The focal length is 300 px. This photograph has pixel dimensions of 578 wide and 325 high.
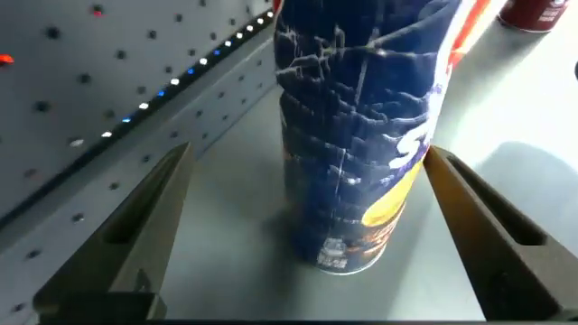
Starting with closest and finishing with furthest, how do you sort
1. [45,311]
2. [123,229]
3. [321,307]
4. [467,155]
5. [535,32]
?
[45,311]
[123,229]
[321,307]
[467,155]
[535,32]

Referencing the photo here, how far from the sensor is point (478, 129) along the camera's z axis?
24.7cm

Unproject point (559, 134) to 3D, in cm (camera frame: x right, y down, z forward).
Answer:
(22.2, -2.9, 24.1)

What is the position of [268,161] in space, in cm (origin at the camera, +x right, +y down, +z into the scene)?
(-1.4, -0.7, 22.8)

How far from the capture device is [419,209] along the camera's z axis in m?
0.20

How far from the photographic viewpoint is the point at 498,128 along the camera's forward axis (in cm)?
24.7

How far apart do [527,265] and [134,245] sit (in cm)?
9.7

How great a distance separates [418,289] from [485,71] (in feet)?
0.80

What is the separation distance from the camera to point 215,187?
213 mm

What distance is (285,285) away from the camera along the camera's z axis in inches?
6.79

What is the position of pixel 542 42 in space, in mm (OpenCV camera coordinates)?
(283, -142, 327)

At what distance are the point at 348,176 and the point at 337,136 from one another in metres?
0.02

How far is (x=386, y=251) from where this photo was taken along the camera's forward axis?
0.605ft

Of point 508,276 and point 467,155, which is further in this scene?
point 467,155

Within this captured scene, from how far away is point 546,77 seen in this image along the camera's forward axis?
11.37 inches

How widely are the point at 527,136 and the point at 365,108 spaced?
0.763ft

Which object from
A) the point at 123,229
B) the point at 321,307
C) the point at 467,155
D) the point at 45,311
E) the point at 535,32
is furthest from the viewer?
the point at 535,32

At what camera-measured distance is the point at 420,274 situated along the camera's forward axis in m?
0.17

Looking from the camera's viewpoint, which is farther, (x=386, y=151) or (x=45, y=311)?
(x=386, y=151)

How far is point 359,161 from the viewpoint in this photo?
0.10 m

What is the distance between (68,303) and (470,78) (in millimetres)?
341

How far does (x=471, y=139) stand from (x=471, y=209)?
0.589 ft

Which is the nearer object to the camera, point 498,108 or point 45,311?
point 45,311
